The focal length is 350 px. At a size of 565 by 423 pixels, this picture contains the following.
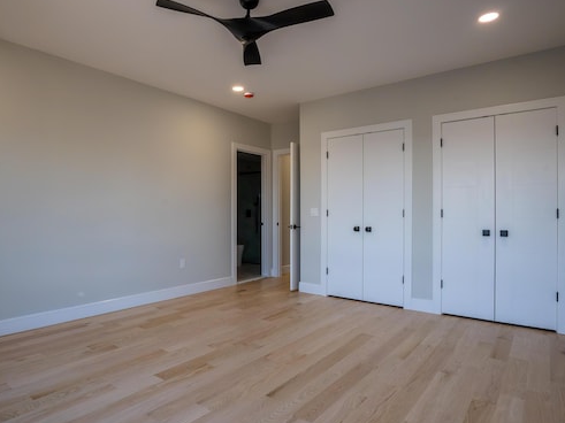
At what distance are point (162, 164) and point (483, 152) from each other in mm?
3627

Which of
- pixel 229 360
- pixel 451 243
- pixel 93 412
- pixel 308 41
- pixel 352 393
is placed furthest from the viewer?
pixel 451 243

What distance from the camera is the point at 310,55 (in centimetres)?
348

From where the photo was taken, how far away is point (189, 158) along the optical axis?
15.6 feet

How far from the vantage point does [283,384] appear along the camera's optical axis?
7.55 ft

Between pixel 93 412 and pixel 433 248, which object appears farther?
pixel 433 248

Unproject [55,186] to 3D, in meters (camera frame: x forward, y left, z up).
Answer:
(3.35, 2.27, 0.25)

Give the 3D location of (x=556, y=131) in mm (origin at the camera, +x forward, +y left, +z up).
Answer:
(3530, -2513, 739)

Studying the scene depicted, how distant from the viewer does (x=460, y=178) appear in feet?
13.0

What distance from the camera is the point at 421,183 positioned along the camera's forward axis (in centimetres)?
417

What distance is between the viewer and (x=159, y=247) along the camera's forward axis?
4.34 meters

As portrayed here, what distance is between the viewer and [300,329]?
3.41 meters

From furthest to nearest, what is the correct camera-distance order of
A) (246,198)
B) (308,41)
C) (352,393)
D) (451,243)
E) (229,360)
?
(246,198) > (451,243) > (308,41) > (229,360) > (352,393)

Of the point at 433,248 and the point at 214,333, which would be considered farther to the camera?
the point at 433,248

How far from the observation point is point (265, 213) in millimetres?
6251

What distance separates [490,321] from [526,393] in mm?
1586

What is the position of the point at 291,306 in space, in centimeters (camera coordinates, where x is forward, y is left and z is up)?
(426, -10, -114)

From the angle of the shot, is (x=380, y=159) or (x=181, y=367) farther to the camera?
(x=380, y=159)

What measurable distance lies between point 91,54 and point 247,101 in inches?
82.8

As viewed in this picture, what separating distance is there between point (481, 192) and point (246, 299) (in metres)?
2.92

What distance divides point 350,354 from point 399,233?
73.8 inches

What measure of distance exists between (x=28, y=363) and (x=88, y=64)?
115 inches

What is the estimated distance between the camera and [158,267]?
4317 mm
